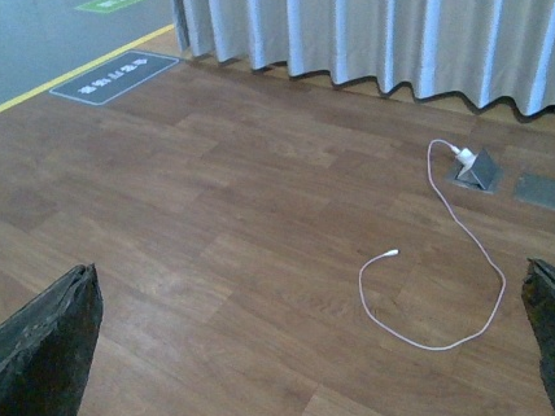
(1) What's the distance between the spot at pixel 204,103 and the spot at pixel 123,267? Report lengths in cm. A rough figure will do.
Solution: 80 cm
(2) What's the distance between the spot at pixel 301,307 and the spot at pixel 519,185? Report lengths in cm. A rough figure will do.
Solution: 66 cm
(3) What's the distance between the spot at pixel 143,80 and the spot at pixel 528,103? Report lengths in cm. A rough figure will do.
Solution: 132 cm
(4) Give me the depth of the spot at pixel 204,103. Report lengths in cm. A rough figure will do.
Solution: 174 cm
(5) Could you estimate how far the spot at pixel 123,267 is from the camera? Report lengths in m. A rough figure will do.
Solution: 1.11 m
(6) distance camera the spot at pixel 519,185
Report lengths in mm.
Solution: 1281 mm
